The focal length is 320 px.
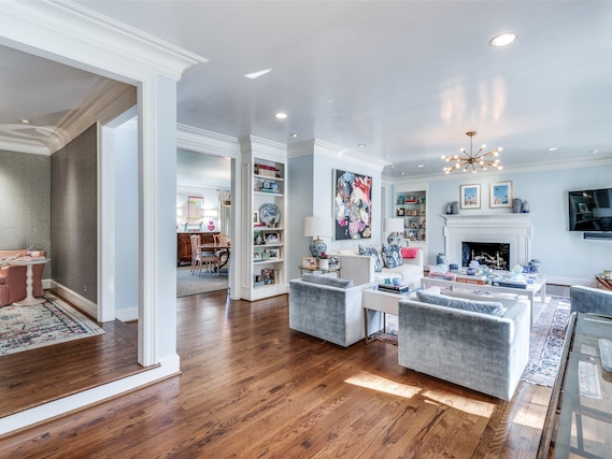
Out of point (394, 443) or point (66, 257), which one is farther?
point (66, 257)

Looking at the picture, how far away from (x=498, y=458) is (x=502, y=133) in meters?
4.53

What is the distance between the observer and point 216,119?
4.28 meters

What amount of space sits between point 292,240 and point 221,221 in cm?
587

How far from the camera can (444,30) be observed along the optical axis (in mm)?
2279

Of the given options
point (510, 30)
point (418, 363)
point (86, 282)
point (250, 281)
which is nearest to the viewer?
point (510, 30)

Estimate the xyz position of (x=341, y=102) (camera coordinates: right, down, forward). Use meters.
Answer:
(0.41, -1.46, 3.67)

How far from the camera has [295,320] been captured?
372 centimetres

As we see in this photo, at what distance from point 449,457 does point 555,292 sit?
18.6 ft

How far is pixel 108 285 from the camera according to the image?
151 inches

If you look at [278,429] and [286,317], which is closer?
[278,429]

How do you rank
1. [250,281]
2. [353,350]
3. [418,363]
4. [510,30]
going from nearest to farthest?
[510,30] < [418,363] < [353,350] < [250,281]

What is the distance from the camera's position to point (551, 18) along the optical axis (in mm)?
2128

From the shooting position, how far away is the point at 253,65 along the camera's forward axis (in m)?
2.79

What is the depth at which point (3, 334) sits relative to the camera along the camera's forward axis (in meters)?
3.40

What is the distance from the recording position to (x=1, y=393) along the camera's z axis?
7.23 ft

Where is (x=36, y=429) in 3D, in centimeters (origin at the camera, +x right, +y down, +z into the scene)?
(-172, 128, 202)

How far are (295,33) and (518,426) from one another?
3.10 metres

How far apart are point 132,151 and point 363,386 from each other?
151 inches

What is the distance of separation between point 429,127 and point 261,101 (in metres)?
2.47

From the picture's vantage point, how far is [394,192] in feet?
31.5

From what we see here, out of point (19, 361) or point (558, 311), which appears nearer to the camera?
point (19, 361)

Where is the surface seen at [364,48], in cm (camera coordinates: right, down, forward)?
(46, -143, 253)
